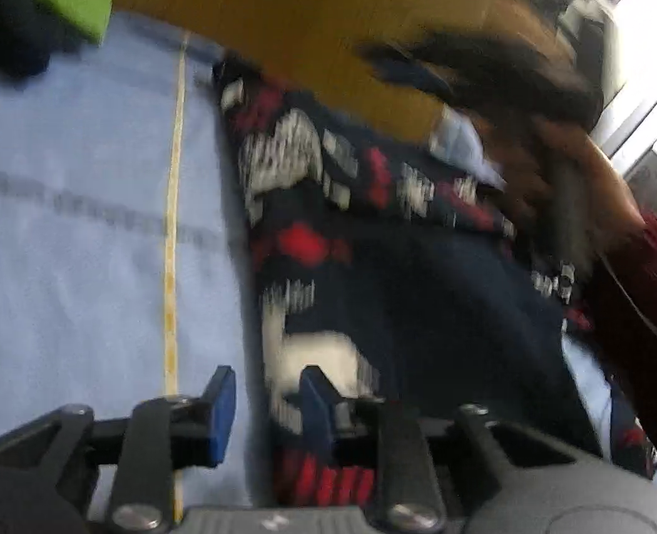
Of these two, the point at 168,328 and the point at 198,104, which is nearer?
the point at 168,328

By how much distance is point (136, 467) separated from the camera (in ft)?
0.221

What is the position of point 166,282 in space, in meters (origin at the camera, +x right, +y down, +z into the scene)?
(-0.072, 0.007, 0.200)

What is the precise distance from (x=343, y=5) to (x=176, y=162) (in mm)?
284

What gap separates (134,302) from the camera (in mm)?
182

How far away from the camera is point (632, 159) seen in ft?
2.189

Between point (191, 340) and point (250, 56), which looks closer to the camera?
point (191, 340)

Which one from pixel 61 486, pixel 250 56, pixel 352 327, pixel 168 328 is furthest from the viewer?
pixel 250 56

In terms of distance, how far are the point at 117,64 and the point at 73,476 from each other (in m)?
0.330

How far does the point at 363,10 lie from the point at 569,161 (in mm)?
296

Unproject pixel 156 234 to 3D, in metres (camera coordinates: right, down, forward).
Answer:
(-0.083, -0.016, 0.216)

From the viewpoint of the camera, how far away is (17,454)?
0.068 meters

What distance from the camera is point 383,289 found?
0.868 feet

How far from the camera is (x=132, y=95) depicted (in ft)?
0.949

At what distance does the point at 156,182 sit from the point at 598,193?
10.37 inches

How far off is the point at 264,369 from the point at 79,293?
8.5cm

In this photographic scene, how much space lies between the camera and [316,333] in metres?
0.205

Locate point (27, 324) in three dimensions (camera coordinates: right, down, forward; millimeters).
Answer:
(-110, 22, 146)

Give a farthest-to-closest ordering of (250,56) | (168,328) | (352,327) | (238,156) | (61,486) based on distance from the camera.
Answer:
(250,56) → (238,156) → (352,327) → (168,328) → (61,486)

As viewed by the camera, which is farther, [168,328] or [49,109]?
[49,109]

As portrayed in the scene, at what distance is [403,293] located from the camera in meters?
0.273

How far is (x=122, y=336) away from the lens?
0.553 ft

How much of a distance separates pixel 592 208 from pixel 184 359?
0.249 metres
